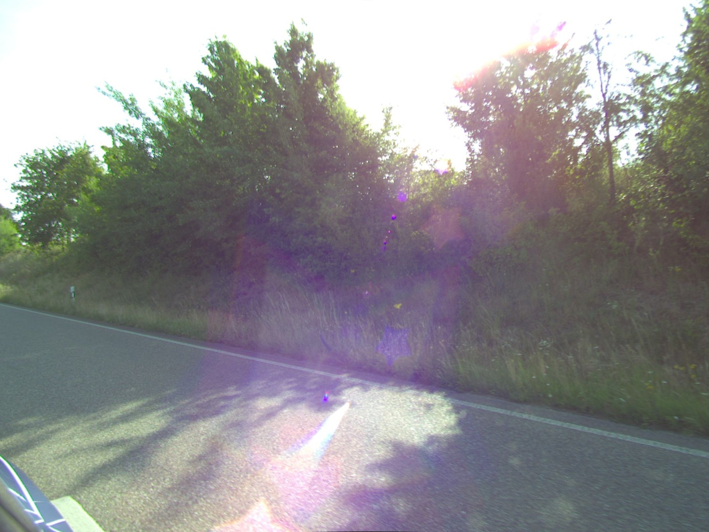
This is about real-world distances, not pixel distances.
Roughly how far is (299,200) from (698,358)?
11.4 metres

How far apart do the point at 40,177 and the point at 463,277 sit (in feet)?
153

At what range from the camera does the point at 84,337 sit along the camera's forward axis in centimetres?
1097

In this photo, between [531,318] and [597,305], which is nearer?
[597,305]

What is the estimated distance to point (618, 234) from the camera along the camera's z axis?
8.85 m

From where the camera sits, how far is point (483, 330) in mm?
8389

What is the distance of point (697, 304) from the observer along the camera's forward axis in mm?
6970

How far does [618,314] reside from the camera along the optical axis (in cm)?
748

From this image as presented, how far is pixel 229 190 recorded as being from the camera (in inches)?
610

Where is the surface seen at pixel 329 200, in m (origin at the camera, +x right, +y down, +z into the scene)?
(-0.79, -2.02, 13.97)

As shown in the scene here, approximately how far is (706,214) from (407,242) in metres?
7.19

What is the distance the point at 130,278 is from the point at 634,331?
78.7 feet

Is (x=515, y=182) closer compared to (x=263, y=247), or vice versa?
(x=515, y=182)

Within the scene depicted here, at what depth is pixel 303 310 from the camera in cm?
1275

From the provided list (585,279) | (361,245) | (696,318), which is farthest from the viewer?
(361,245)

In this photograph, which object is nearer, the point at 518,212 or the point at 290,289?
the point at 518,212

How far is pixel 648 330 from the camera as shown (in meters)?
6.80

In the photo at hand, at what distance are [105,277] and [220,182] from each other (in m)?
15.6

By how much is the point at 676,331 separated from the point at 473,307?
12.2 feet

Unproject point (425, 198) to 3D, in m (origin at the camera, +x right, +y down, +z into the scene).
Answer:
(2.20, -2.03, 13.57)

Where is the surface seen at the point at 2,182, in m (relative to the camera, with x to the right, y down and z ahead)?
(-33.74, -7.77, 43.71)

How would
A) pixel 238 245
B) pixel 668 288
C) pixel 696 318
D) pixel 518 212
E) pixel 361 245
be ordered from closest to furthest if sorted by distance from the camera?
pixel 696 318
pixel 668 288
pixel 518 212
pixel 361 245
pixel 238 245

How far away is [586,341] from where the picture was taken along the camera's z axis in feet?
23.8
